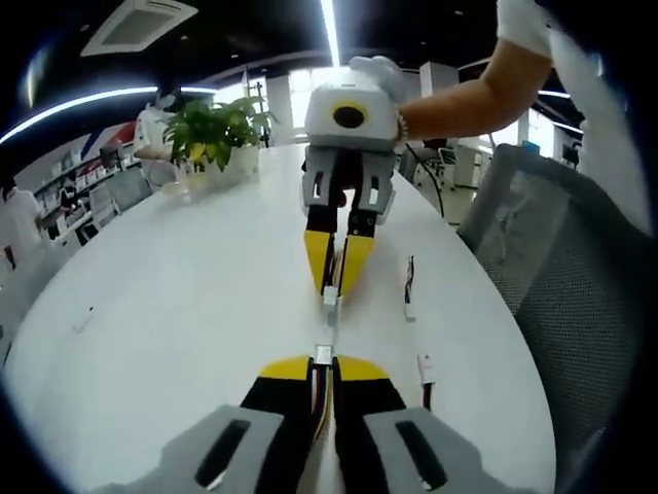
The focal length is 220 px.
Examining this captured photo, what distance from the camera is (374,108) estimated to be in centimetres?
13.1

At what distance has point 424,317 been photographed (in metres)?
0.180

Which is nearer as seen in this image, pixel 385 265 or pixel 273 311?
pixel 273 311

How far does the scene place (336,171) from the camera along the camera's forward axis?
185 millimetres

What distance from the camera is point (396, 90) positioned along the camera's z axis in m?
0.130

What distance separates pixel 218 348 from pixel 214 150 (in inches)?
21.66

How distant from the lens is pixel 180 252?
0.311 metres

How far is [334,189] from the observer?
7.35 inches

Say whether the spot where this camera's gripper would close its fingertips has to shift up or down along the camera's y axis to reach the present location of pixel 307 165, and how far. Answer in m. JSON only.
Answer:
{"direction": "up", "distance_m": 0.130}

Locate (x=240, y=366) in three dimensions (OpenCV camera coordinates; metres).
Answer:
(-0.070, 0.091, 0.151)

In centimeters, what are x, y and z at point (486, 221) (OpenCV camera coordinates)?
(23.8, -4.8, 25.4)

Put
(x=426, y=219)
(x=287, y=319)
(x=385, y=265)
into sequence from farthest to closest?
(x=426, y=219) → (x=385, y=265) → (x=287, y=319)

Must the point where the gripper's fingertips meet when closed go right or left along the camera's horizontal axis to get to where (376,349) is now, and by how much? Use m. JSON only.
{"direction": "right", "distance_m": 0.043}

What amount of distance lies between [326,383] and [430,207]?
389 mm

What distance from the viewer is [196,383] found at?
13.3 cm

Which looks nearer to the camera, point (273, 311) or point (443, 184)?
point (273, 311)

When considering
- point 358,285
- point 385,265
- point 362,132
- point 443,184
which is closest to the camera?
point 362,132

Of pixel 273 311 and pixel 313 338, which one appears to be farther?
pixel 273 311

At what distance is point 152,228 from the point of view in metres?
0.432

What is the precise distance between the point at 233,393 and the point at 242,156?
641 millimetres

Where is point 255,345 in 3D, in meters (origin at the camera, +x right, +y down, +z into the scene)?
(-0.060, 0.078, 0.169)

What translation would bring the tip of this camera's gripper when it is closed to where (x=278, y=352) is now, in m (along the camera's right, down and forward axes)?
(-0.037, 0.030, 0.038)

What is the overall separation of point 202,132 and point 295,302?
59.2 centimetres

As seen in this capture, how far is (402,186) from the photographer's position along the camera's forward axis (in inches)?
19.68

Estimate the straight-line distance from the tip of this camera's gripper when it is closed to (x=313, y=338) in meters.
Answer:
0.055

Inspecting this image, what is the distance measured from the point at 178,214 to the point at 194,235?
0.207 m

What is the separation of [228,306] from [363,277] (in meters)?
0.148
